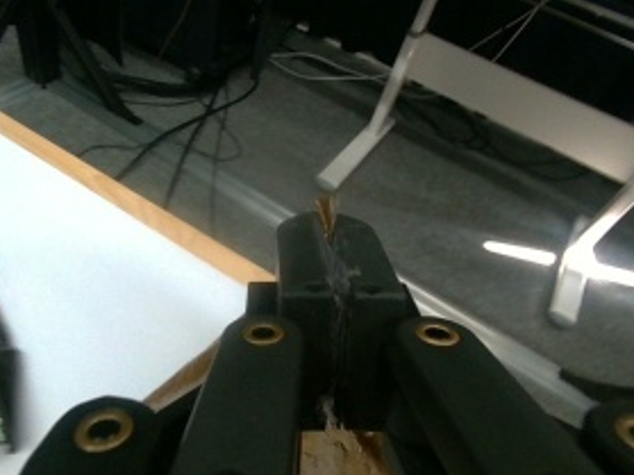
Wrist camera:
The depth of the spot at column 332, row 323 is 0.3 ft.
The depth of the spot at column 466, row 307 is 4.5 ft.
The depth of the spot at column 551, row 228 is 5.6 ft.
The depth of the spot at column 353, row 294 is 0.3 ft.
